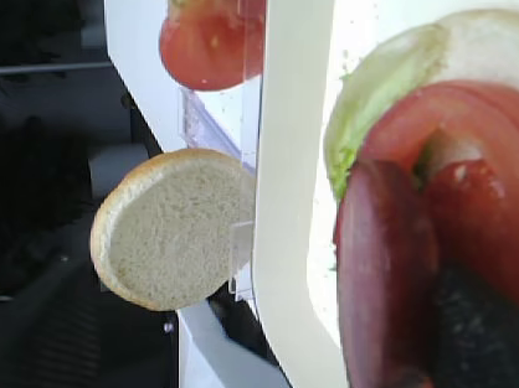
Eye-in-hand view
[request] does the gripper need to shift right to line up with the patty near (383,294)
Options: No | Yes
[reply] Yes
